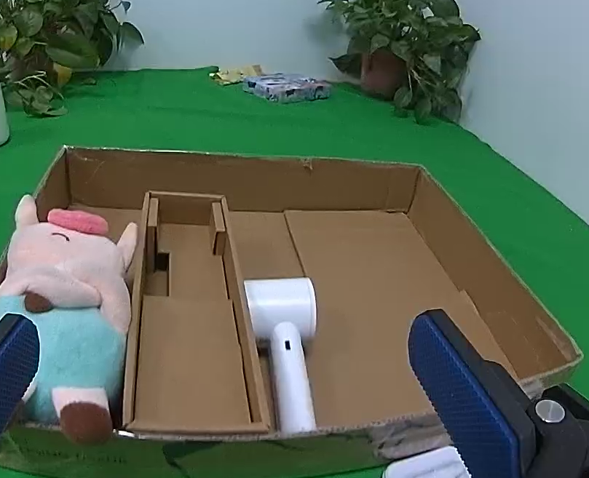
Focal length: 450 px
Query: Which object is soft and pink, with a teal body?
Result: A plush pig toy
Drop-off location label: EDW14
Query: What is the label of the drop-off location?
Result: The drop-off location is labelled EDW14.
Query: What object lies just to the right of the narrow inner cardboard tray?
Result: A white hair dryer
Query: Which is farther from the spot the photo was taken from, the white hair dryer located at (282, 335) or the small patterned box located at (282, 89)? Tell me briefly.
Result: The small patterned box, by depth.
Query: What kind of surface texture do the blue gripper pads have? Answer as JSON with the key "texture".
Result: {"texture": "bumpy"}
